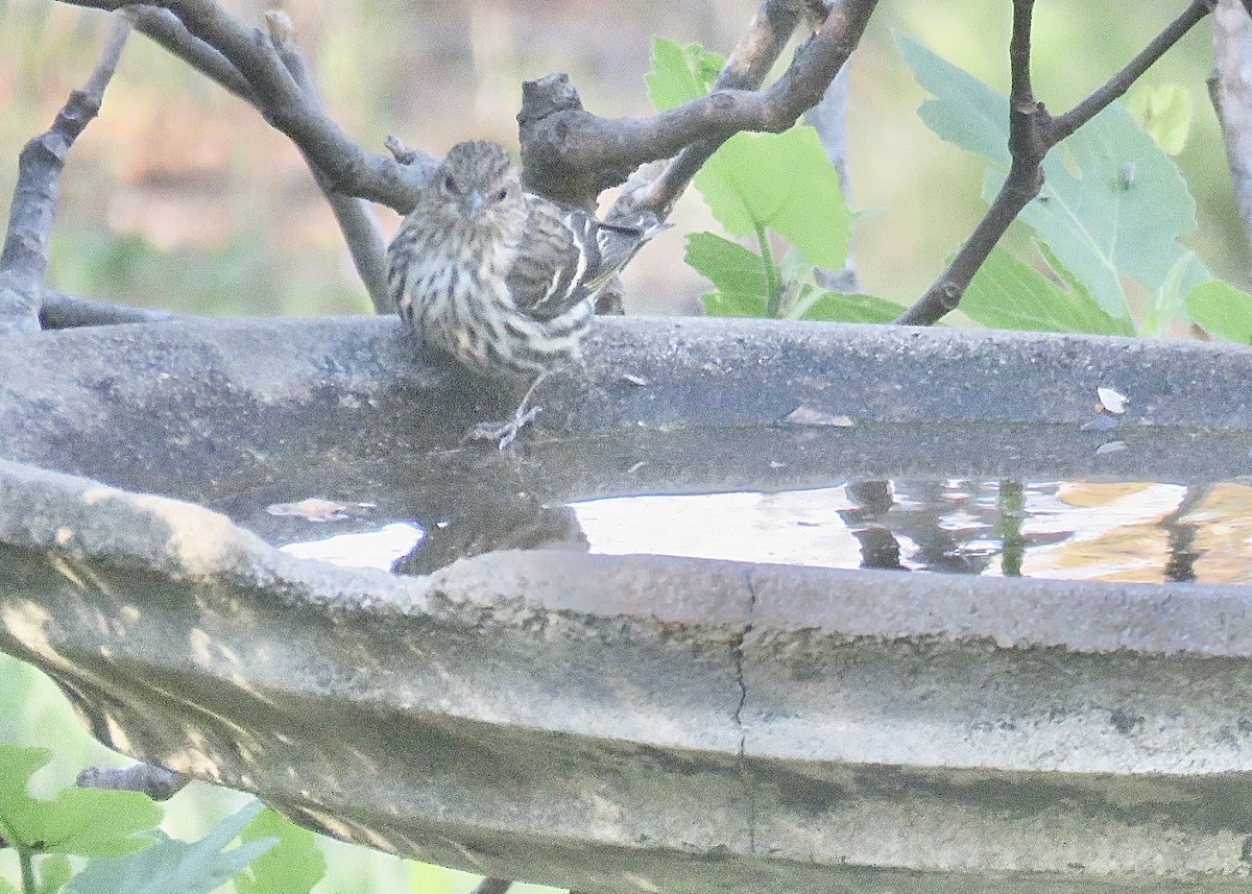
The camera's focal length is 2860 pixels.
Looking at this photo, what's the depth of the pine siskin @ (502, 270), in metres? 1.104 metres.
